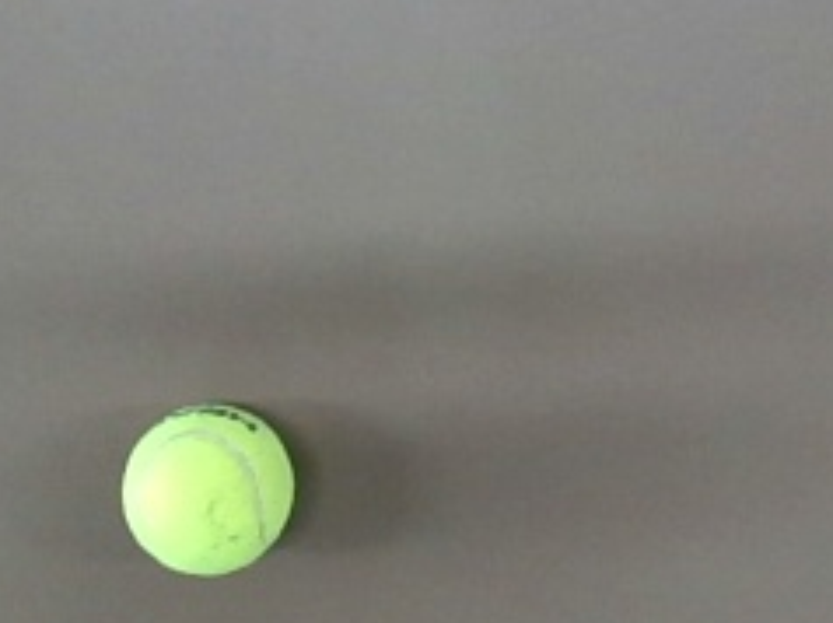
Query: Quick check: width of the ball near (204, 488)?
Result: approx. 6.6 centimeters
